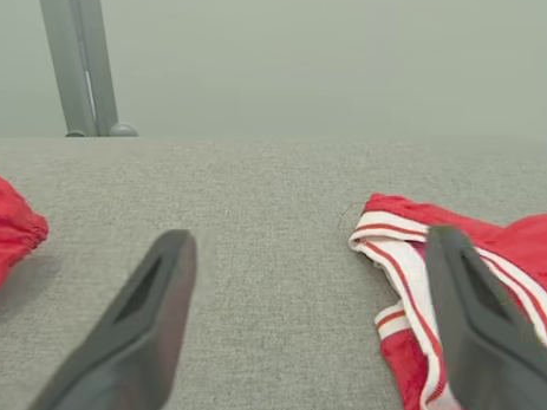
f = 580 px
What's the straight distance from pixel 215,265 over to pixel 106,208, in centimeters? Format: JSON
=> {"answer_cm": 9.4}
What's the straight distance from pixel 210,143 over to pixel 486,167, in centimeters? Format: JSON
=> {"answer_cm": 22.2}
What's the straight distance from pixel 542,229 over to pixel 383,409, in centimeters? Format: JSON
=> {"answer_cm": 14.0}
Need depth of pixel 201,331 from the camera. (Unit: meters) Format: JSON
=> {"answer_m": 0.283}
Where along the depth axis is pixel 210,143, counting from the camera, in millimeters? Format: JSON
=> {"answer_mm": 485}
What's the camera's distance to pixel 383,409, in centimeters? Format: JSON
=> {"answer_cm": 24.7}
